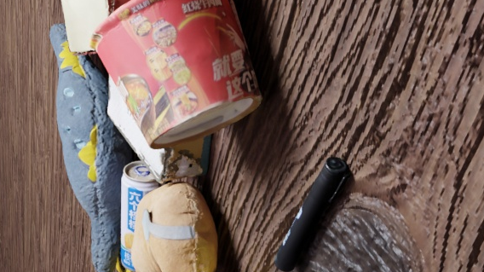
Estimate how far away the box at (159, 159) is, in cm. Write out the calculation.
Edge pixels: (107, 108), (208, 168)
Physical size ~ 12.9 cm
Size in the image = sqrt((208 - 107)**2 + (168 - 108)**2) = 117 px
Focal length ~ 780 px
Distance from the camera = focal length * physical size / size in the image = 780 * 12.9 / 117 = 86.0 cm
